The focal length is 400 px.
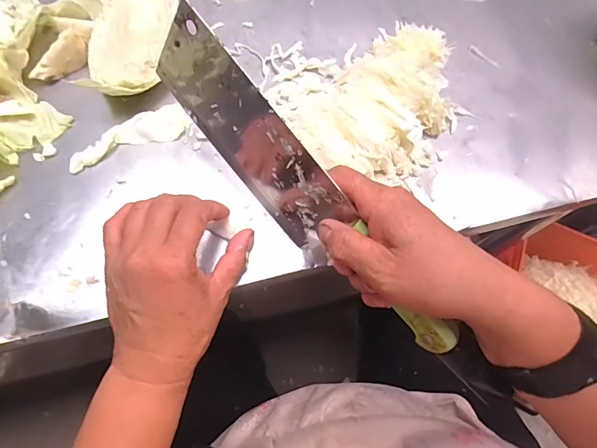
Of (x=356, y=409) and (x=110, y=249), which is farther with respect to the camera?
(x=356, y=409)

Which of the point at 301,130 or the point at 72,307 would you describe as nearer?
the point at 72,307

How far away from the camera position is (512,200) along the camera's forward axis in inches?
14.67

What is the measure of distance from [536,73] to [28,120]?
19.87 inches

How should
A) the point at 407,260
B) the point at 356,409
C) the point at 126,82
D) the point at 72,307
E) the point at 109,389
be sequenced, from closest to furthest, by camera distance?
the point at 407,260, the point at 109,389, the point at 72,307, the point at 126,82, the point at 356,409

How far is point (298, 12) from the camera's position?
45.6 centimetres

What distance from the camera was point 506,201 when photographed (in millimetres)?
372

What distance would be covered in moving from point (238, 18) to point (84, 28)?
6.27 inches

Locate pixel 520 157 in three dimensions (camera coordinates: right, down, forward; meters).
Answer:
(0.211, -0.064, 0.385)

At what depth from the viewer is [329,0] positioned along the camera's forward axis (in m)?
0.46

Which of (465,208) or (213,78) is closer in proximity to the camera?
(213,78)

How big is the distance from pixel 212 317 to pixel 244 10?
35.1 centimetres

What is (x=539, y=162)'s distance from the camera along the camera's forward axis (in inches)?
15.16

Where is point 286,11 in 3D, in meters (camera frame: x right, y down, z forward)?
(-0.013, -0.242, 0.455)

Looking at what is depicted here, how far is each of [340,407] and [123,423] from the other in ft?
0.77

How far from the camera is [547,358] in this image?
0.24m

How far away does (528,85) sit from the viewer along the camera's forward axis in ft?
1.37

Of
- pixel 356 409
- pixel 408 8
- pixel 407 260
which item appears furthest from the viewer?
pixel 408 8

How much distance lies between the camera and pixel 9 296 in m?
0.30

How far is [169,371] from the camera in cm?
26.9

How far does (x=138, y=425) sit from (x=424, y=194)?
28.4 centimetres

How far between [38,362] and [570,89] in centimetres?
104.5

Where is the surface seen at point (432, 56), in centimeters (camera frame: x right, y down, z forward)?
(13.5, -17.0, 40.8)
